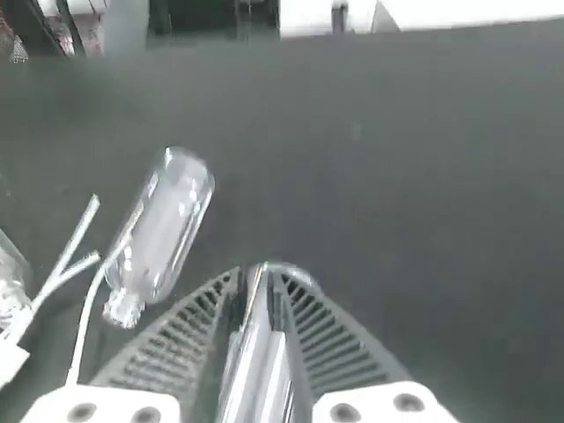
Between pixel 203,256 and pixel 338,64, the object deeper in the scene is pixel 338,64.
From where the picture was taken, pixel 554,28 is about 38.7 centimeters away.
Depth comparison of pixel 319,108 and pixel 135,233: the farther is pixel 319,108.
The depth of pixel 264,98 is 34.6 centimeters.
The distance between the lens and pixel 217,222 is 26.9 centimeters.
